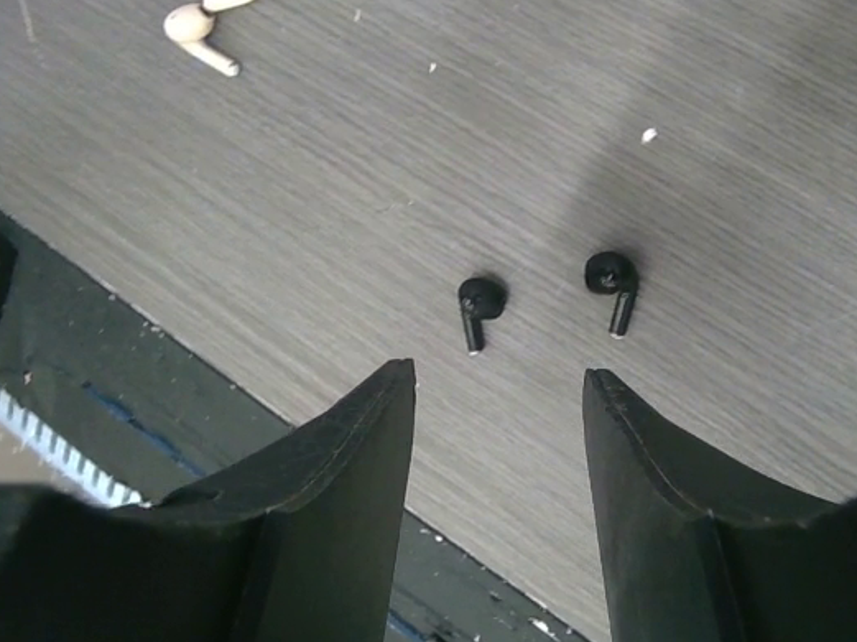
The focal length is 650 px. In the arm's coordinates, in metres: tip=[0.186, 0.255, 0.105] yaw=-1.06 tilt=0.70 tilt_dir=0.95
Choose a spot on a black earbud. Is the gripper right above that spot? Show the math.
Black earbud: at (481, 297)
Going straight down, the gripper lands at: (586, 297)
Error right in the image ~ -0.037 m
Error up in the image ~ -0.001 m
Image right, in the arm's axes = (cos(yaw), sin(yaw)) = (cos(-1.06), sin(-1.06)) = (0.489, -0.872)
Image up, in the arm's axes = (-sin(yaw), cos(yaw)) = (0.872, 0.489)
Move = error right * image right + error up * image up = -0.037 * (0.489, -0.872) + (-0.001) * (0.872, 0.489) = (-0.019, 0.032) m
New position = tip + move = (0.186, 0.255) + (-0.019, 0.032) = (0.167, 0.287) m
Length of the move = sqrt((-0.019)**2 + 0.032**2) = 0.037 m
Lined up (within 0.02 m)? 0.037 >= 0.02, so no
